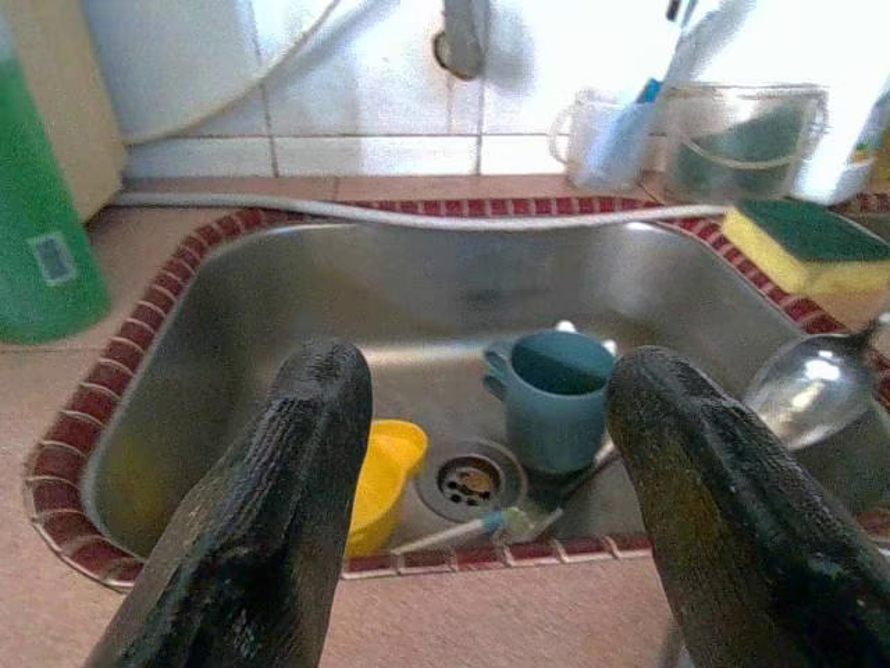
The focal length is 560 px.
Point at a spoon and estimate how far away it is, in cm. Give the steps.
Location: (811, 388)
Edge pixels: (808, 337), (845, 424)
Apparent span = √((845 − 808)² + (424 − 337)²) = 95 px
Real span ≈ 4.3 cm
Depth = focal length × real span / apparent span = 560 × 4.3 / 95 = 25.3 cm
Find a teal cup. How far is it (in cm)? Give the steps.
Location: (548, 376)
Edge pixels: (549, 330), (549, 473)
Apparent span = 473 − 330 = 143 px
Real span ≈ 10.9 cm
Depth = focal length × real span / apparent span = 560 × 10.9 / 143 = 42.7 cm
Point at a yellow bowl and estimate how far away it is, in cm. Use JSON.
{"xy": [397, 441], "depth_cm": 38.8}
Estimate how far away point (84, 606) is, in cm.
18.1
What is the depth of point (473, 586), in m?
0.190
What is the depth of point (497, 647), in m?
0.174
